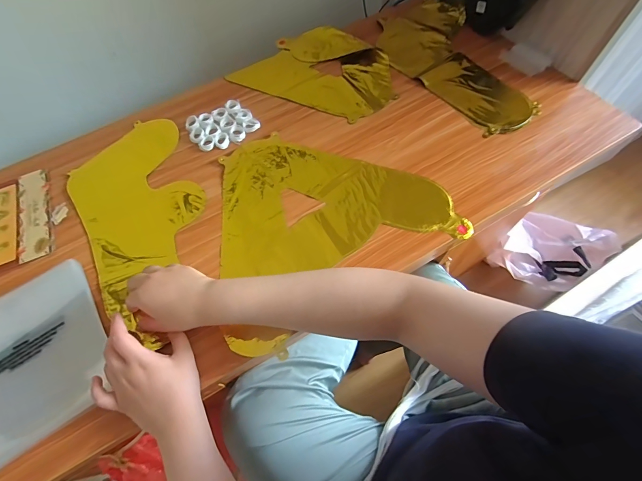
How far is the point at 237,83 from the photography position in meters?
0.68

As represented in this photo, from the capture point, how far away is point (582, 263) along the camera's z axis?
99.4cm

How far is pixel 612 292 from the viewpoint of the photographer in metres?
0.75

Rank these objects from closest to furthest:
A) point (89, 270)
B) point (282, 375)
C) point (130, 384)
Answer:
point (130, 384), point (89, 270), point (282, 375)

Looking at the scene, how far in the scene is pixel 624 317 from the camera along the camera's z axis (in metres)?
0.64

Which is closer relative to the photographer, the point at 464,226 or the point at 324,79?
the point at 464,226

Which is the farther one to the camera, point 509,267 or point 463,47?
point 509,267

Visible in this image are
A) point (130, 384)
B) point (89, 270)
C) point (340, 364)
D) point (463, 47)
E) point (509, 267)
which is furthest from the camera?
point (509, 267)

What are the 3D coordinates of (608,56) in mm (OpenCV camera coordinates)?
(645, -414, 759)

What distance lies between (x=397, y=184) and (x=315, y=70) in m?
0.34

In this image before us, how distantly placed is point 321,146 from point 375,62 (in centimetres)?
25.5

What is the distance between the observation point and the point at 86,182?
1.823ft

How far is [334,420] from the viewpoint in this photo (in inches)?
21.42

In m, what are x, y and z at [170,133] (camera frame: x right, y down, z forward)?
(-0.288, -0.204, 0.607)

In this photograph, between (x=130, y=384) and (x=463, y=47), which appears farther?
(x=463, y=47)

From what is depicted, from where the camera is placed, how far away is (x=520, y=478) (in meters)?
0.22

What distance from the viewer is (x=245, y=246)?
492 mm

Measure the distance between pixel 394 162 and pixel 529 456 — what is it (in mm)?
434

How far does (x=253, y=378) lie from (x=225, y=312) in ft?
0.76

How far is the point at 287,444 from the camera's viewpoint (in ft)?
1.62

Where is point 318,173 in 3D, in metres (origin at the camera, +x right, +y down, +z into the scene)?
(-0.005, -0.114, 0.555)

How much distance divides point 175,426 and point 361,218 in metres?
0.37

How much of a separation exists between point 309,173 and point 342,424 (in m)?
0.43
